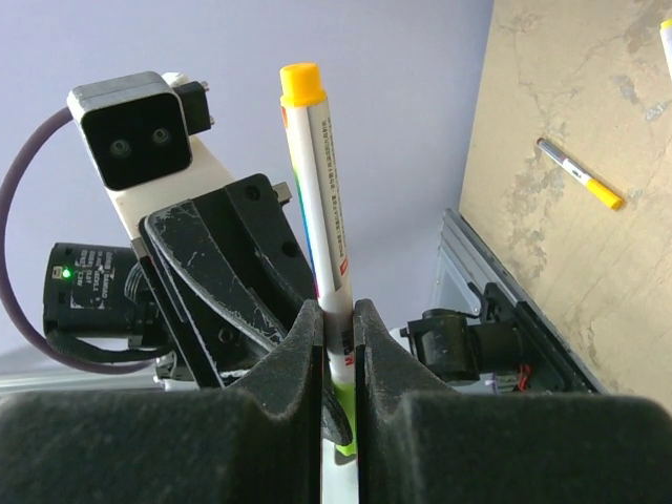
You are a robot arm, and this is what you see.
Q1. What's the z-distance of pixel (509, 237) from the camera?
A) 4.577 m B) 1.182 m C) 2.326 m D) 0.600 m
A1. D)

Q2. need distance pixel (158, 272) to pixel (133, 51)
A) 1.969 m B) 1.010 m C) 0.518 m D) 3.839 m
A2. C)

Q3. What's the 3D distance pixel (97, 429) to pixel (509, 237)?
A) 0.312 m B) 1.233 m C) 0.157 m D) 0.621 m
A3. D)

Q4. Tell me the distance between pixel (510, 236) and pixel (668, 137).
A) 0.139 m B) 0.074 m C) 0.262 m D) 0.493 m
A4. C)

